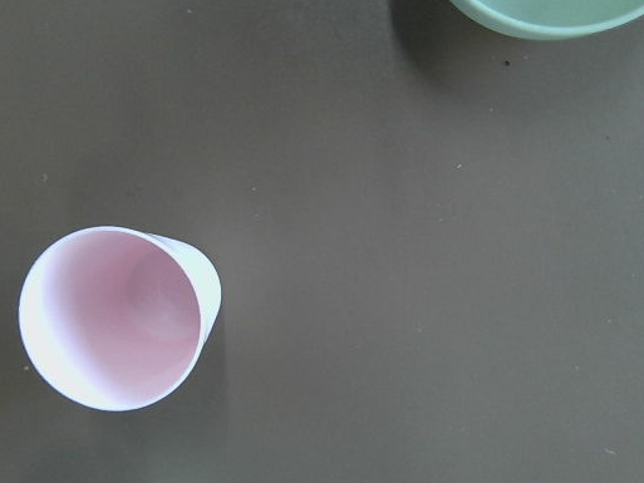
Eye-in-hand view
How far would I have to move to get from the spot at (x=575, y=221) to the spot at (x=499, y=453) in a straight line? Give it in centimetres. around 13.2 centimetres
At what distance from the camera does the spot at (x=512, y=197) appear? Give it in centimetres. around 30.8 centimetres
Estimate the camera's range to the spot at (x=365, y=305). Give it in centimetres. around 31.3 centimetres
